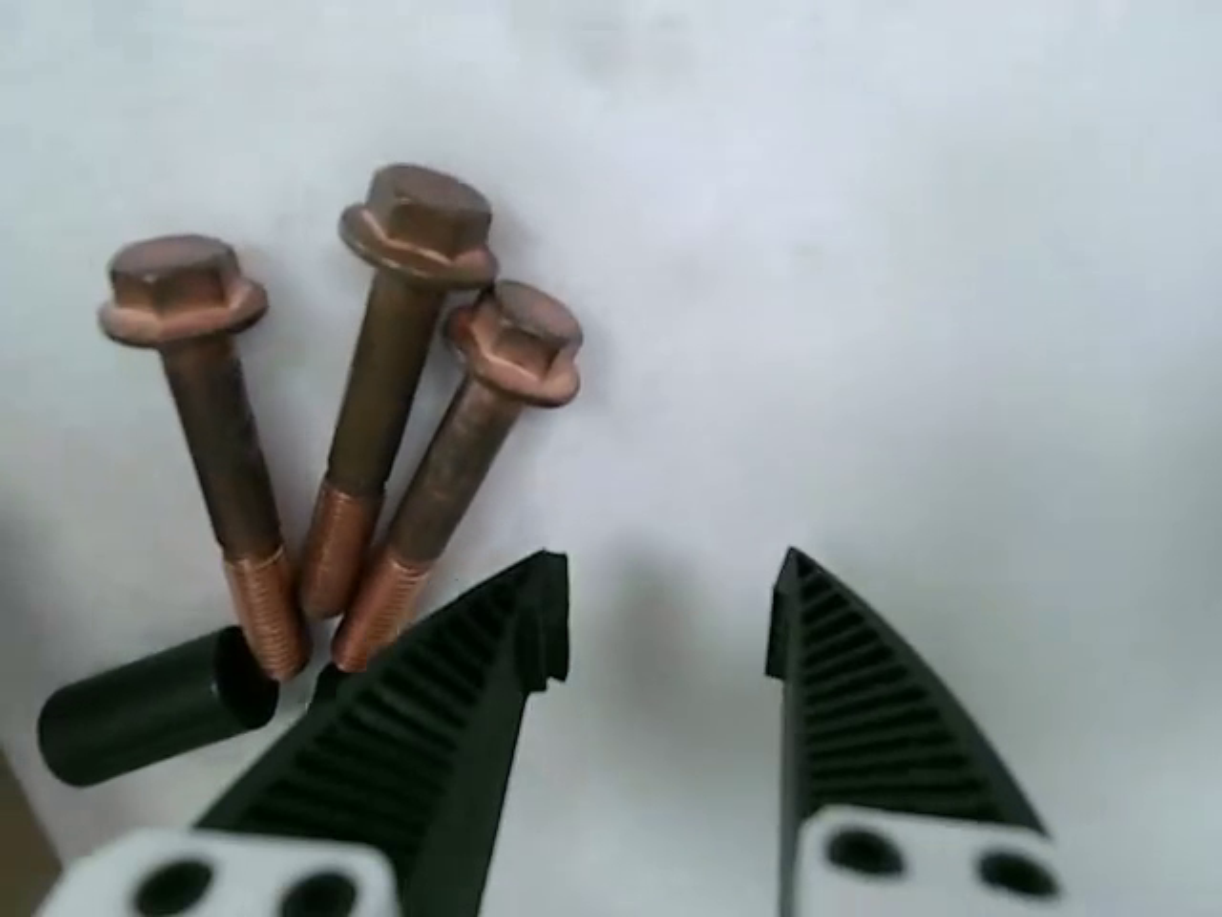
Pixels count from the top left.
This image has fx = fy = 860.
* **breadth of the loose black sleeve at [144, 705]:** 1.7 centimeters.
